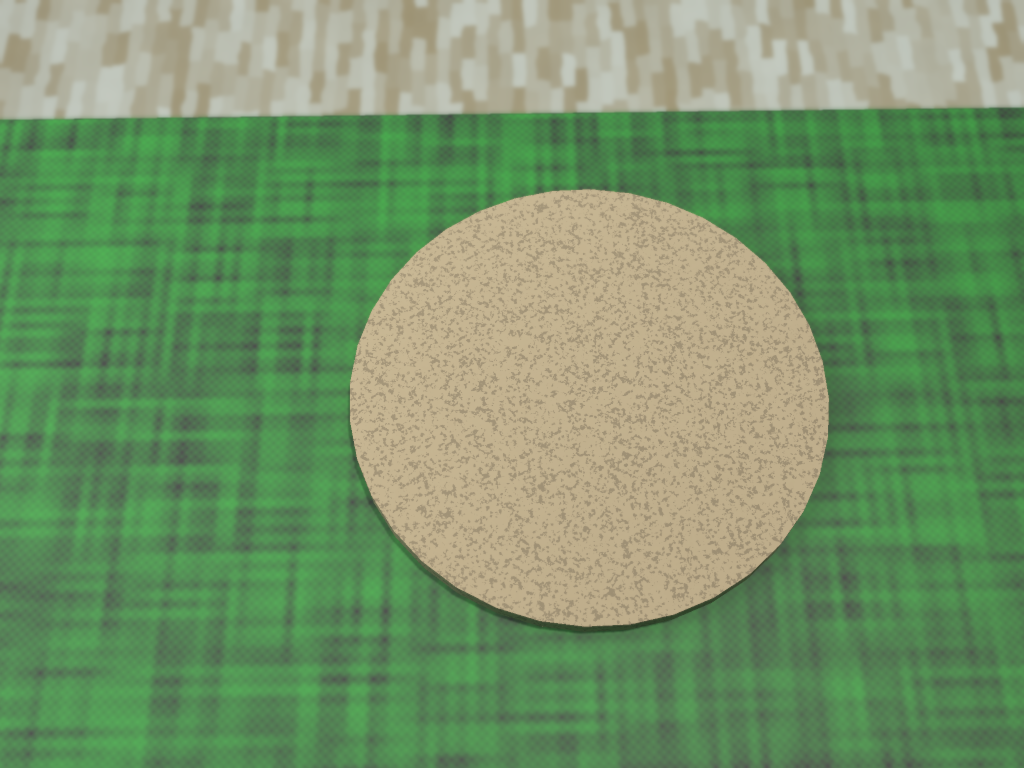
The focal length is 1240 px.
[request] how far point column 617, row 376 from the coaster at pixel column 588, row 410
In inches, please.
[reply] 0.4 inches
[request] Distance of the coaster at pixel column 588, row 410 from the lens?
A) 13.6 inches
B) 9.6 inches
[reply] B
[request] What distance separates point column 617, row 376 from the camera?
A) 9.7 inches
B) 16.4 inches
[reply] A
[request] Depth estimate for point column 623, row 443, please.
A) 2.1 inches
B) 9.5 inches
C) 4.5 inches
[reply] B
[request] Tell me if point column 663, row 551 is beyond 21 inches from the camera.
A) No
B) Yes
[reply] A
